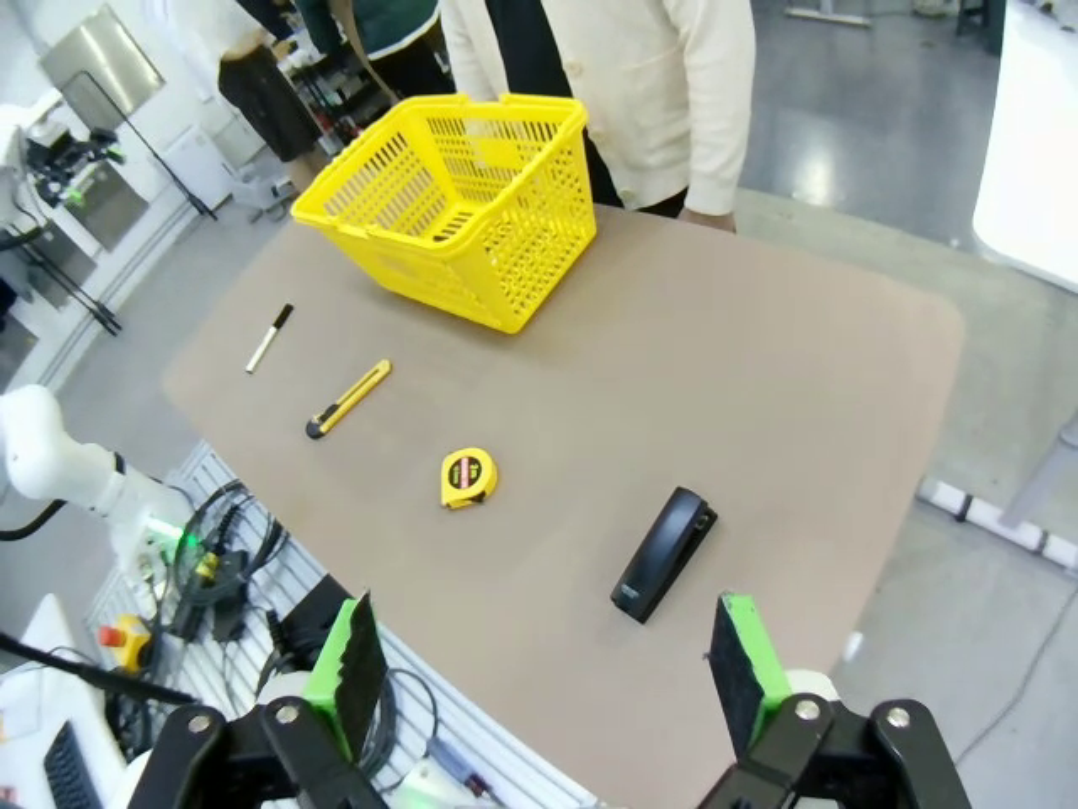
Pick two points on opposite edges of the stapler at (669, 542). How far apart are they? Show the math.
True size ≈ 11.5 cm
Endpoints: (622, 611), (700, 498)
Apparent size = √((700 - 622)² + (611 - 498)²) = 137 px
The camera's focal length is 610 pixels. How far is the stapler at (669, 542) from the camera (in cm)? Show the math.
Depth = focal length × true size / apparent size = 610 × 11.5 / 137 = 51.2 cm
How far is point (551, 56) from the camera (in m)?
0.728
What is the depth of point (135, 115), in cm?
315.3
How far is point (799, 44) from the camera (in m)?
2.463
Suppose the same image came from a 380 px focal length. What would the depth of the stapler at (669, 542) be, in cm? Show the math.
Depth = focal length × true size / apparent size = 380 × 11.5 / 137 = 31.9 cm
